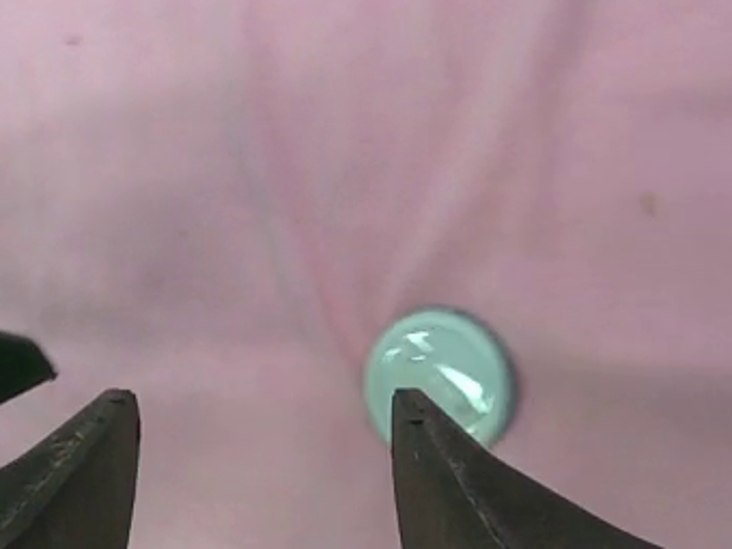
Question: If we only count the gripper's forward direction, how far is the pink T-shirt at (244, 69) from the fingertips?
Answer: 144 mm.

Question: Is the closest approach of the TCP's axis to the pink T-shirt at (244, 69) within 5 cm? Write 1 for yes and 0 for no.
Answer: 1

